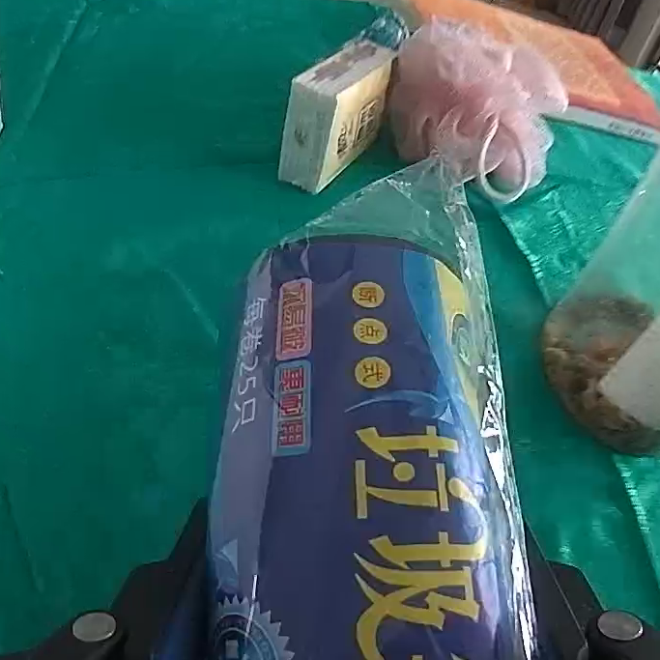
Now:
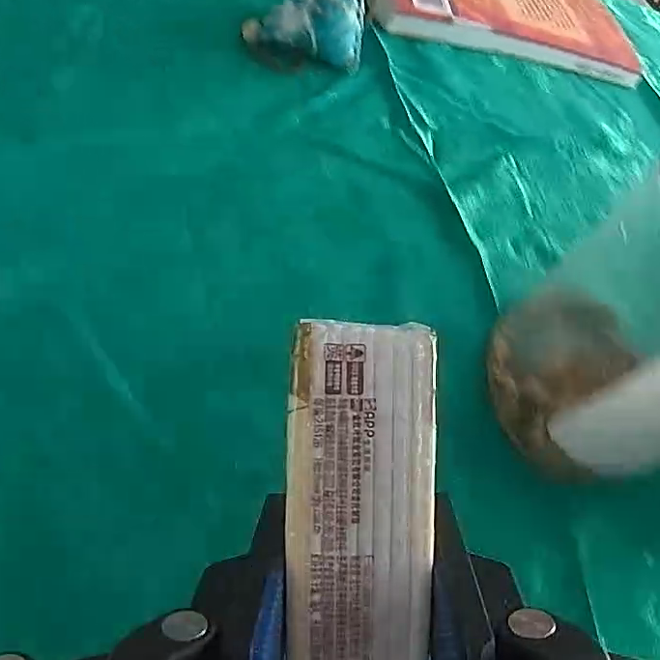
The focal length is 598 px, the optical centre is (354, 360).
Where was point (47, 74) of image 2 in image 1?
[151, 109]
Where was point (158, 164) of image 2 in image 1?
[251, 179]
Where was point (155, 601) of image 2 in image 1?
hidden
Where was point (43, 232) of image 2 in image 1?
[150, 220]
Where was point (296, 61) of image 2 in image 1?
hidden
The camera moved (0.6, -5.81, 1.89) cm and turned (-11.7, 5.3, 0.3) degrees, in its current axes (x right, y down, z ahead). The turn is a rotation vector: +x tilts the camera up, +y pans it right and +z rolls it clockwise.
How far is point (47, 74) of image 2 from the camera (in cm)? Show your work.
Match in image 1: (151, 109)
Lens distortion: too large to triangulate
Depth ~ 22.4 cm
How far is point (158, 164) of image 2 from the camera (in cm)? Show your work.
Match in image 1: (251, 179)
Lens distortion: too large to triangulate
Depth ~ 22.0 cm
